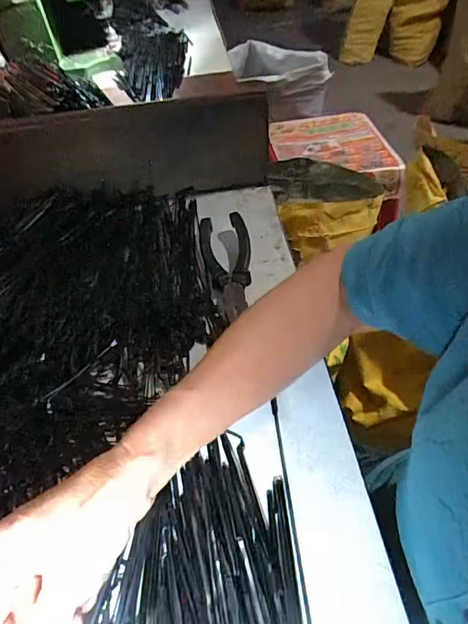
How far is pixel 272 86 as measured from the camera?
130.4 cm

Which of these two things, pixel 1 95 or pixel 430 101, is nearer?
pixel 1 95

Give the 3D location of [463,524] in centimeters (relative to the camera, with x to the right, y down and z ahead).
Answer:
(11.8, 10.9, 22.1)

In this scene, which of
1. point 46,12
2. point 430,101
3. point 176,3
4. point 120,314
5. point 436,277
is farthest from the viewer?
point 430,101

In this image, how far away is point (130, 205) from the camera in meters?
0.527

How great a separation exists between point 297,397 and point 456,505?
0.481 feet

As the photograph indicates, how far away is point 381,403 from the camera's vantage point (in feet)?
2.787

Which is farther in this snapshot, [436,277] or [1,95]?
[1,95]

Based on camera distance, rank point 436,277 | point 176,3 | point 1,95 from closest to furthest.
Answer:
point 436,277 < point 1,95 < point 176,3

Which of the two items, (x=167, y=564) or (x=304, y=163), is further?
(x=304, y=163)

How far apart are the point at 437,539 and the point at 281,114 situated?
137.1 centimetres

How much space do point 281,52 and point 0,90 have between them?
94.0cm

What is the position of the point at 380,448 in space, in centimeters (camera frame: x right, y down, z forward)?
(28.1, 26.2, 82.8)

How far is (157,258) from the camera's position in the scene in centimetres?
48.1

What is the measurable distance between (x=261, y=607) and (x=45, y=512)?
0.475 ft

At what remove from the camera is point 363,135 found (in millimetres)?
1135

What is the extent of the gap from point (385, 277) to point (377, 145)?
3.068 ft

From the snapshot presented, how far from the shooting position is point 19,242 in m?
0.464

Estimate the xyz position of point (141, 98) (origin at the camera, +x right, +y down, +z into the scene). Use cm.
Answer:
(-17.2, -39.7, 80.0)

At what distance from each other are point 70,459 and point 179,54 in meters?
0.891

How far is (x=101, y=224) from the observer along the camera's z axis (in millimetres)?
500

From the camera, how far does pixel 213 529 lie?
0.296m

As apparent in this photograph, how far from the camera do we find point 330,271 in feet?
1.030
